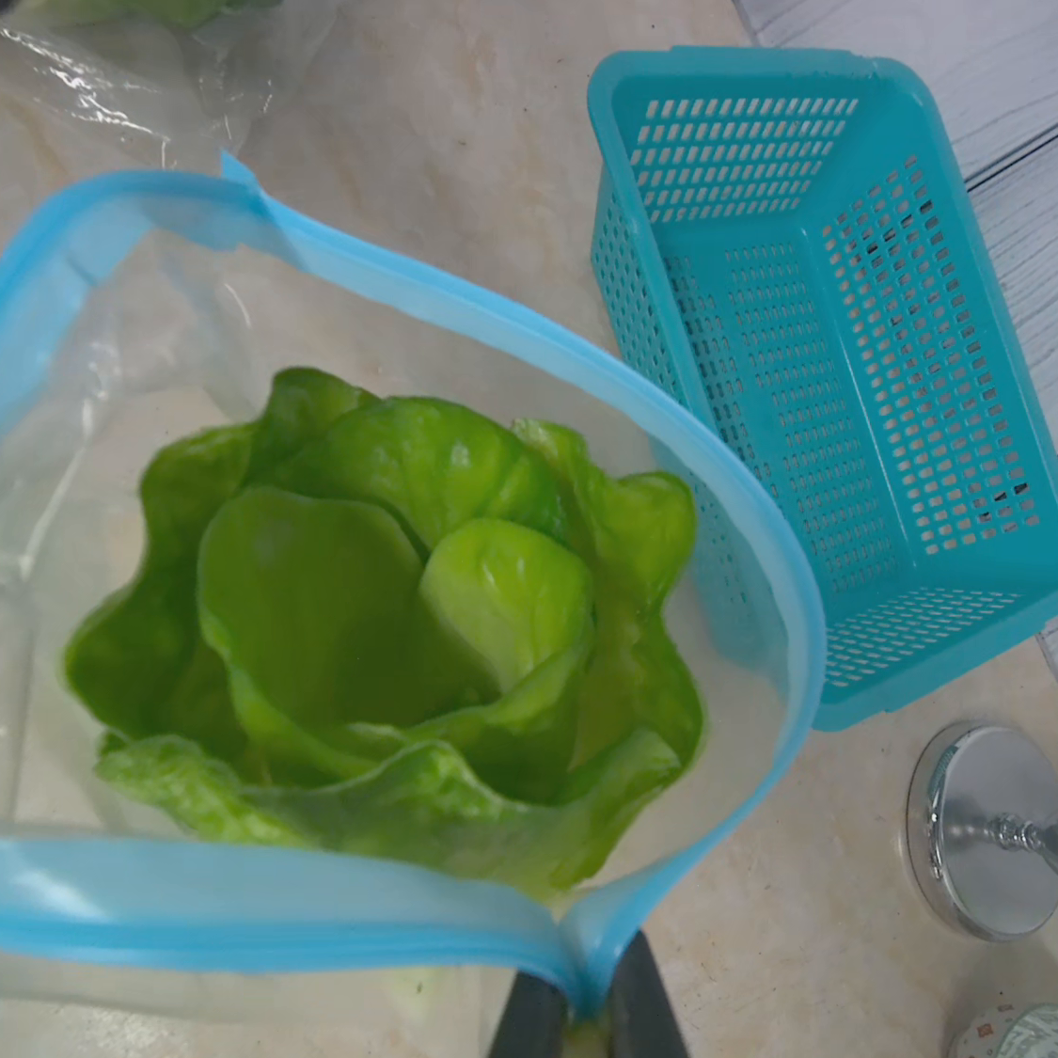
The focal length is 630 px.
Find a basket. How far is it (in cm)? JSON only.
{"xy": [855, 376], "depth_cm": 47.7}
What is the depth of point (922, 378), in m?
0.439
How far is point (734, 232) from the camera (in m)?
0.453
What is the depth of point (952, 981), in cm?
43.5
